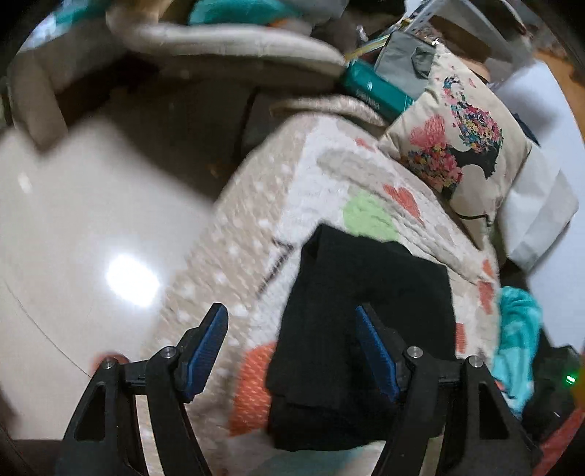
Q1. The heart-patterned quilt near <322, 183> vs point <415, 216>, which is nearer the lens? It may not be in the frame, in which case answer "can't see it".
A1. the heart-patterned quilt near <322, 183>

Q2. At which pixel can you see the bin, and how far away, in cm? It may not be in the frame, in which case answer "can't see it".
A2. can't see it

